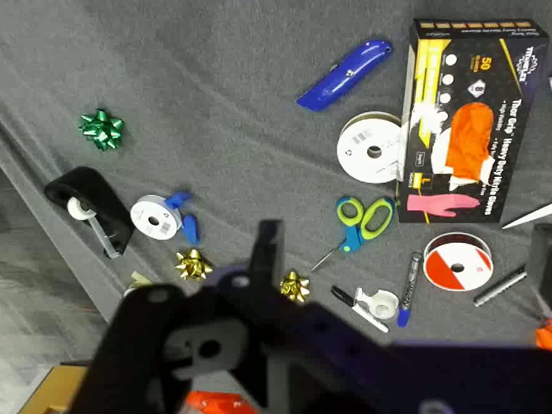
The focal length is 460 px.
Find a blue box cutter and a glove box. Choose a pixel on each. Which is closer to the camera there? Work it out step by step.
Blue box cutter: pixel (344, 77), depth ~ 57.4 cm
Glove box: pixel (468, 119), depth ~ 51.3 cm
Depths: 51.3 < 57.4
Closer to the camera: glove box
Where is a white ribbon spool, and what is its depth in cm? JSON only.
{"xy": [362, 163], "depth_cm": 63.2}
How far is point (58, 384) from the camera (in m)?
2.323
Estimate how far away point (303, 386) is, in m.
0.099
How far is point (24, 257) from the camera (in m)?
1.947
